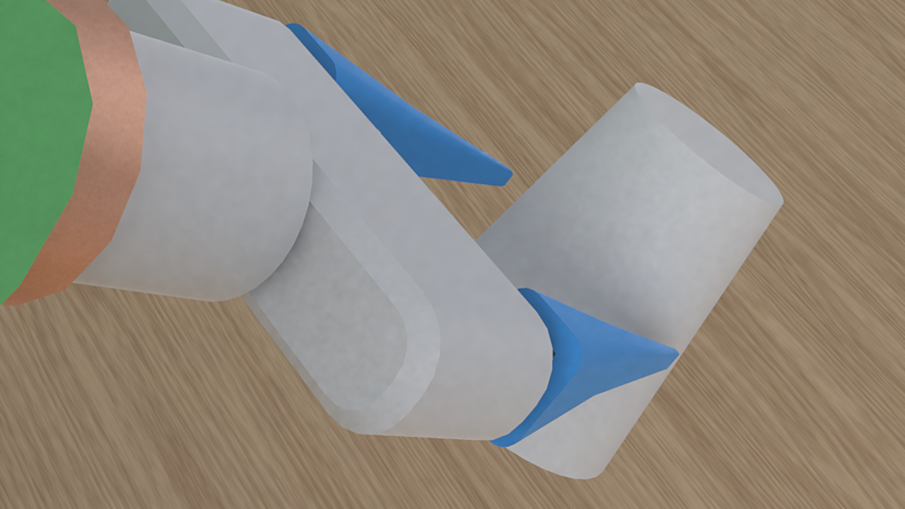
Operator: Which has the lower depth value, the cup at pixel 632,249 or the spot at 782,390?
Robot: The cup at pixel 632,249.
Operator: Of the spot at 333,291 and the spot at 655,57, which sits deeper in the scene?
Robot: The spot at 655,57.
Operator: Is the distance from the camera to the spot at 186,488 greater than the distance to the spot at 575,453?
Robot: Yes.
